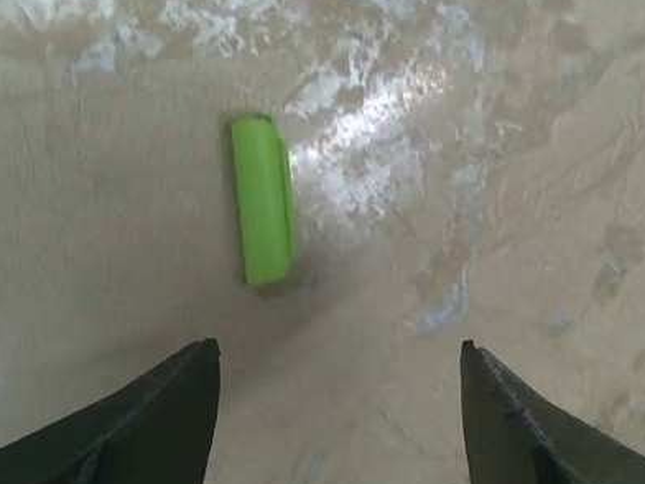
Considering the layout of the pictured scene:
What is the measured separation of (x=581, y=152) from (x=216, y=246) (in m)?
0.120

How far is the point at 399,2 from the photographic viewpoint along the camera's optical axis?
0.557 ft

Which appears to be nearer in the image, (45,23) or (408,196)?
(45,23)

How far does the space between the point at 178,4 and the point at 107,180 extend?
0.045 meters

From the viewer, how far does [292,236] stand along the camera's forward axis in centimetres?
16.8

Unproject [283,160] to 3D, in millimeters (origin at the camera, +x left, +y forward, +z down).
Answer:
(10, 165, -21)

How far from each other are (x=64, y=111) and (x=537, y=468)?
0.412 feet

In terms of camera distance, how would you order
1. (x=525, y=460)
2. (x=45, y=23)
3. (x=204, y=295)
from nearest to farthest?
(x=525, y=460)
(x=45, y=23)
(x=204, y=295)

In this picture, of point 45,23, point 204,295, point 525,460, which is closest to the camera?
point 525,460

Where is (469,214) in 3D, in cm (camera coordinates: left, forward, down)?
(-4.5, 19.5, -0.8)

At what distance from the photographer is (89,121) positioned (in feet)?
0.502

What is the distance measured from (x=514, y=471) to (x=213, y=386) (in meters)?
0.070

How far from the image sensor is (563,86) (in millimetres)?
194

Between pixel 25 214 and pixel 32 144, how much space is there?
1.7 cm

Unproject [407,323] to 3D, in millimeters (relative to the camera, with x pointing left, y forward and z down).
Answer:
(-26, 197, 25)

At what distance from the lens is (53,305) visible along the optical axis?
6.35 inches

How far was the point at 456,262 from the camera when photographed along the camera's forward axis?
197 millimetres

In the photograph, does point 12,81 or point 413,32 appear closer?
point 12,81

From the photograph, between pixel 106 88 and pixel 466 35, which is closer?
pixel 106 88

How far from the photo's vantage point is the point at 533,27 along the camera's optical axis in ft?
0.607

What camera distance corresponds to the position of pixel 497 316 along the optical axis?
20.8cm

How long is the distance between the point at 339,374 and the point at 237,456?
0.038m

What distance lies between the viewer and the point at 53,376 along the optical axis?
16.6cm
